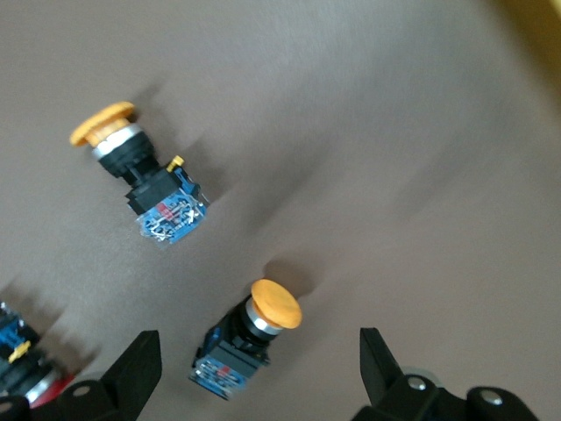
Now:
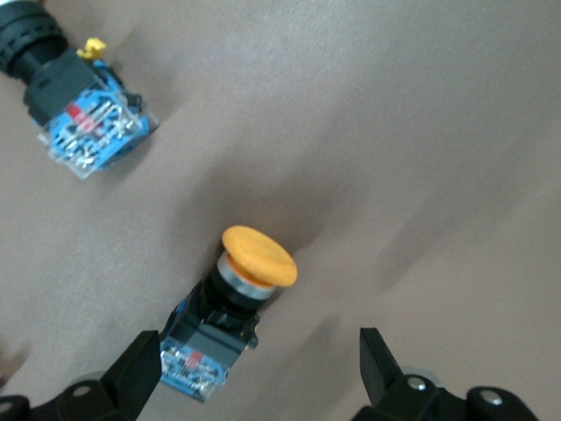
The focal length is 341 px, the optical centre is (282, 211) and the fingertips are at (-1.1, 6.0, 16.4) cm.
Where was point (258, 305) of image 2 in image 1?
[271, 338]
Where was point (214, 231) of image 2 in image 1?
[243, 277]
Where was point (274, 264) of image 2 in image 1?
[286, 312]
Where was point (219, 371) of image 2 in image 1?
[241, 380]
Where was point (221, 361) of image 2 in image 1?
[242, 374]
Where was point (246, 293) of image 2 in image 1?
[264, 330]
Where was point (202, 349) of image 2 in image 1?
[231, 365]
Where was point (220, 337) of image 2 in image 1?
[243, 357]
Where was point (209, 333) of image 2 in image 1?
[237, 355]
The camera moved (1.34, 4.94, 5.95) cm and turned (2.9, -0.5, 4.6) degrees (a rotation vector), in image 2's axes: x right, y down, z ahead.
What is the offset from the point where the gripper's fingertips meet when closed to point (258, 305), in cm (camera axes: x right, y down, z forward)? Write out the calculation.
Match in image 1: (271, 338)
Lens distortion: small
Corrected for the turn = (271, 338) rotated by (-2.9, 0.5, -4.6) degrees = (285, 358)
Parallax in y = 358 - 305 = 53 px
Pixels from centre = 358 - 211 = 147 px
Depth = (focal length · move down - pixels from centre · move ahead) / parallax = (341 · 4.94 - 147 · 5.95) / 53 = (1684.54 - 874.65) / 53 = 809.89 / 53 = 15.3 cm
Right of the camera = (x - centre x) · depth / focal length = (258 - 282) · 15.3 / 341 = -1.1 cm
Down from the camera = (y - centre y) · depth / focal length = (305 - 211) · 15.3 / 341 = 4.2 cm
Offset = (right, down, depth) - fingertips = (-1.1, 4.2, 15.3) - (-1.1, 6.0, 16.4) = (0.0, -1.8, -1.1) cm
Between the fingers? no
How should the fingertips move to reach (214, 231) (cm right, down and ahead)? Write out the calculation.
Match in image 1: (243, 277)
Lens distortion: small
Corrected for the turn = (243, 277) rotated by (-2.9, 0.5, -4.6) degrees = (252, 298)
Parallax in y = 298 - 231 = 67 px
Pixels from centre = 298 - 211 = 87 px
Depth = (focal length · move down - pixels from centre · move ahead) / parallax = (341 · 4.94 - 87 · 5.95) / 67 = (1684.54 - 517.65) / 67 = 1166.89 / 67 = 17.4 cm
Right of the camera = (x - centre x) · depth / focal length = (214 - 282) · 17.4 / 341 = -3.5 cm
Down from the camera = (y - centre y) · depth / focal length = (231 - 211) · 17.4 / 341 = 1.0 cm
Offset = (right, down, depth) - fingertips = (-3.5, 1.0, 17.4) - (-1.1, 6.0, 16.4) = (-2.4, -5.0, 1.0) cm
Between the fingers? no
